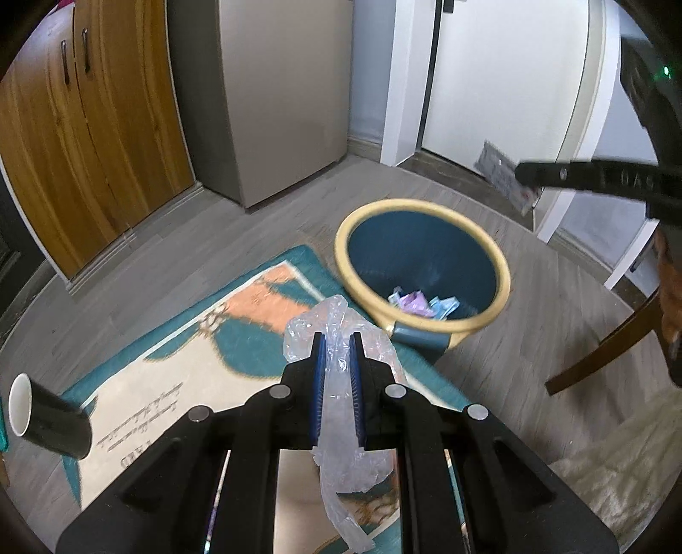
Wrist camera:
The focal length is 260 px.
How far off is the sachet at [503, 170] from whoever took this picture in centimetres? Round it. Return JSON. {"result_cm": 15}
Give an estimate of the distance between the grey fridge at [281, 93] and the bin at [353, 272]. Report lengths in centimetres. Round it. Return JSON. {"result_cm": 66}
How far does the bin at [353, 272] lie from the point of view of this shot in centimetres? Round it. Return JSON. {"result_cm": 31}
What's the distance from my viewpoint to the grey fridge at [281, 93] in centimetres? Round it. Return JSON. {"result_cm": 63}
